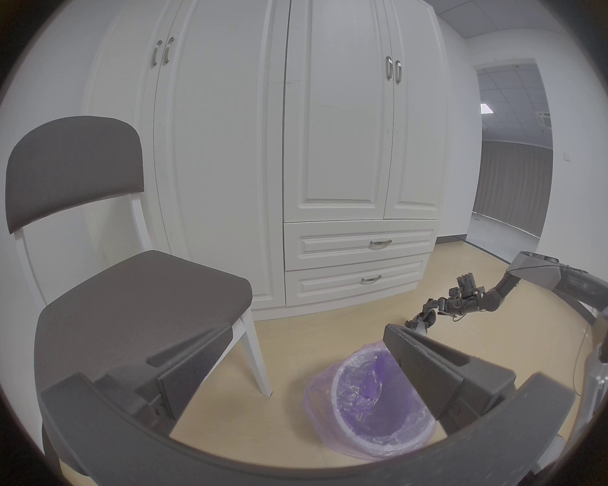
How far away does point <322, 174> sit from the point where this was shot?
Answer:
51.6 cm
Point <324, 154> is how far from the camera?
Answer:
49.1 cm
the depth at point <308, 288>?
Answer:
67.7 cm
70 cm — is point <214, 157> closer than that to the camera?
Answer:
Yes
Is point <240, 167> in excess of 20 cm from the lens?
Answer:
Yes
